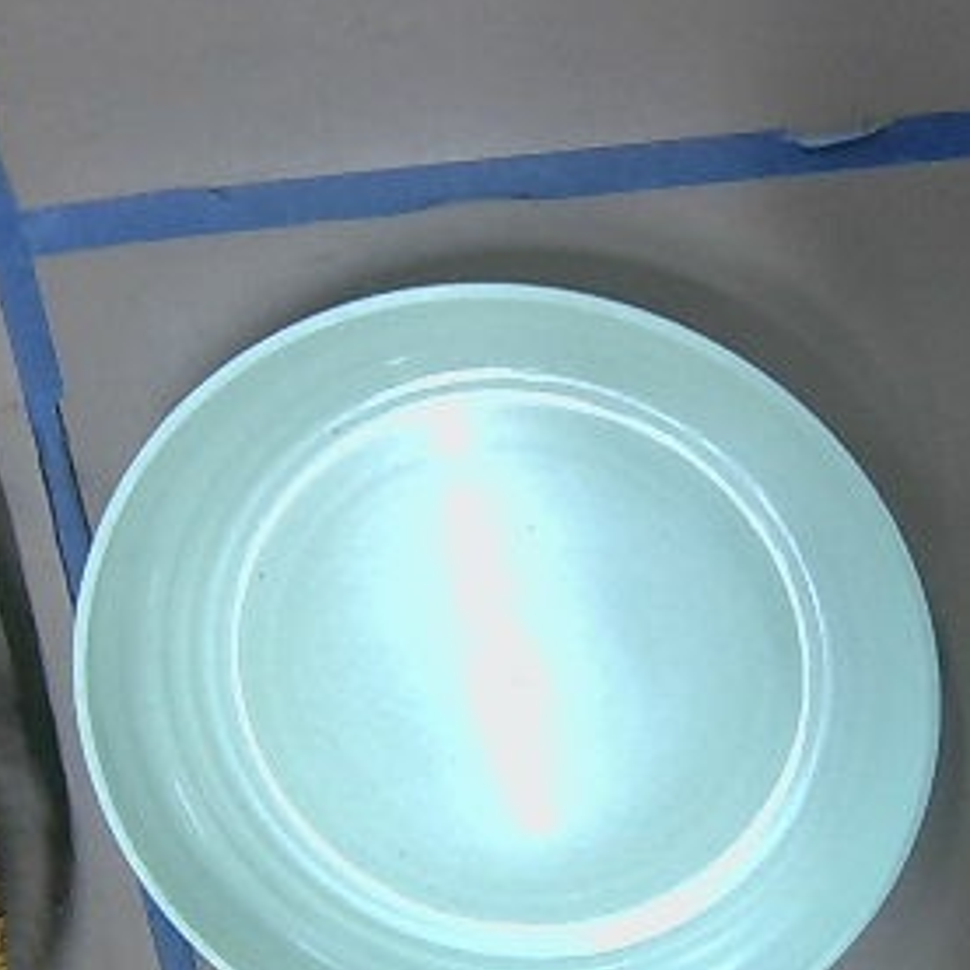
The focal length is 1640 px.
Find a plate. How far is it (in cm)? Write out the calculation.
Pixel: (506, 670)
Opposite edges: (78, 682), (936, 682)
Size in pixels = 936 - 78 = 858 px
True size ≈ 19.5 cm
Depth = focal length · true size / size in pixels = 1640 · 19.5 / 858 = 37.3 cm
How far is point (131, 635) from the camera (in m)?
0.38
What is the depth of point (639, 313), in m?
0.34
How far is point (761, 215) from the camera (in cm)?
35.4
